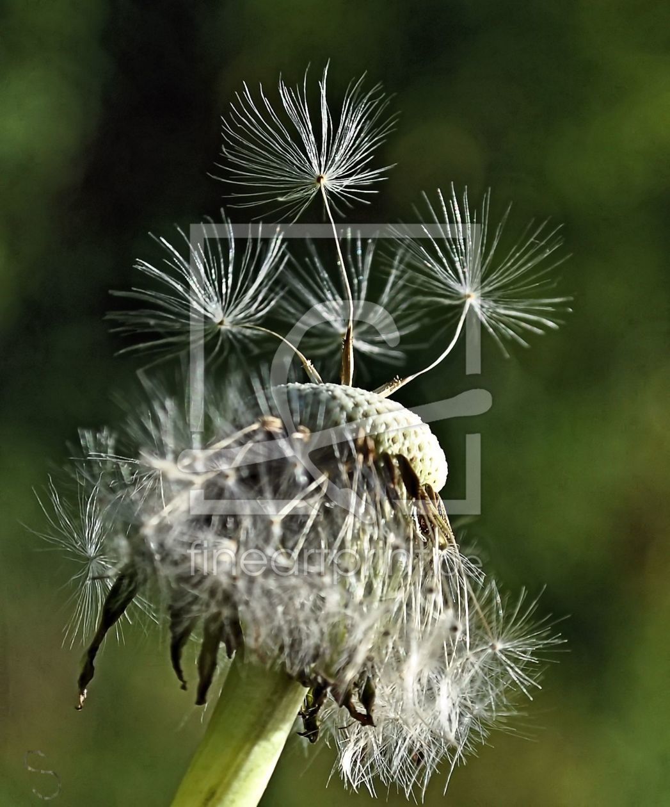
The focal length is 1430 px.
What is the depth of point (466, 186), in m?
0.131
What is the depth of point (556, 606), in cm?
12.9
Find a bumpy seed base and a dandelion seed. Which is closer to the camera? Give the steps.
Bumpy seed base: at (372, 424), depth ≈ 7.1 cm
Dandelion seed: at (303, 148), depth ≈ 9.1 cm
Compare the depths: 7.1 < 9.1
Answer: bumpy seed base
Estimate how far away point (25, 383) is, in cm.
13.4
